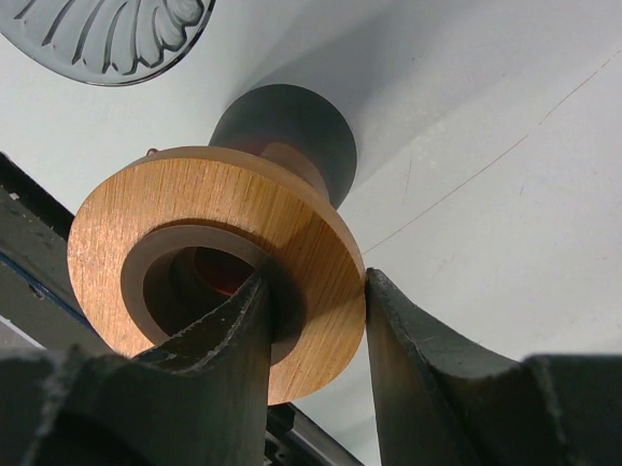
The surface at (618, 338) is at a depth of 12.0 inches.
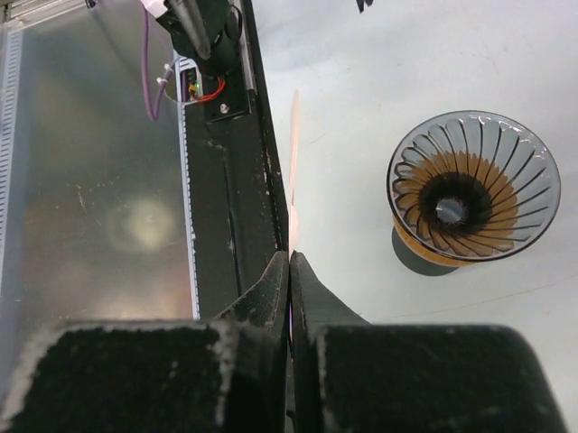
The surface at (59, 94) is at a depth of 25.5 inches.
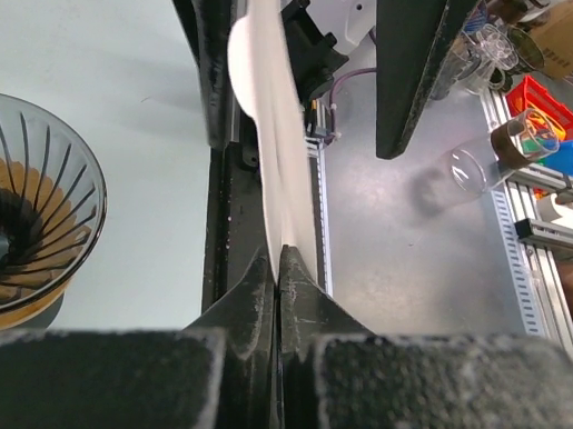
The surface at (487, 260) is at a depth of 25.9 inches.
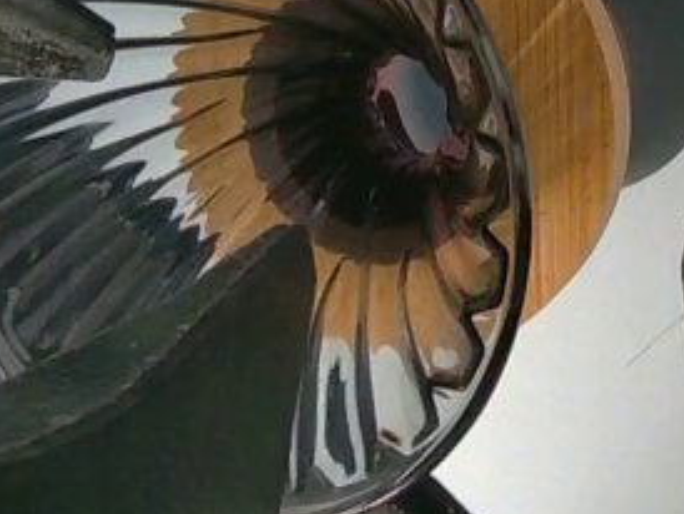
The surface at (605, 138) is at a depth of 6.8 inches.
